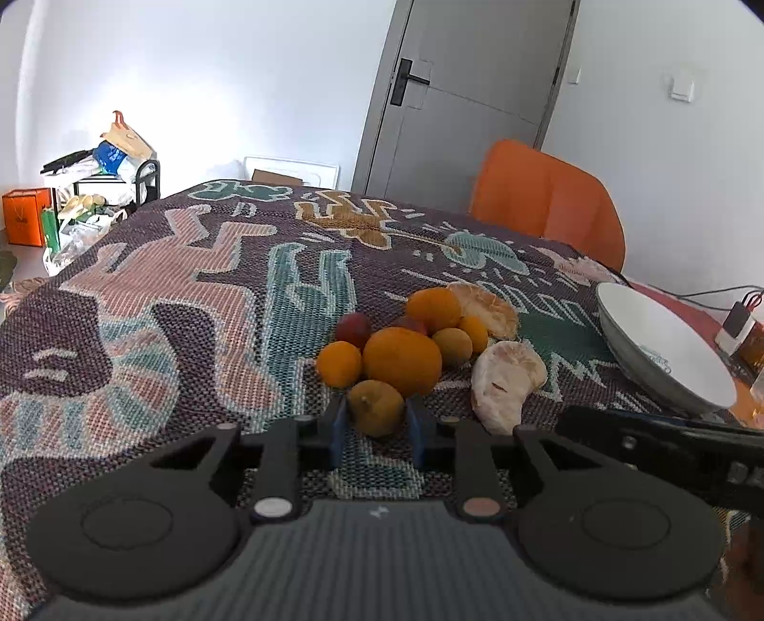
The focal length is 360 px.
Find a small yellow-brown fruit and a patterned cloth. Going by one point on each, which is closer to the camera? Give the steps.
Small yellow-brown fruit: at (375, 406), depth ≈ 14.6 cm
Patterned cloth: at (190, 296), depth ≈ 21.1 cm
Comparison: 14.6 < 21.1
Answer: small yellow-brown fruit
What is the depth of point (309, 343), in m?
0.210
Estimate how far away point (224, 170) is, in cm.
135.8
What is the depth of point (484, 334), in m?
0.239
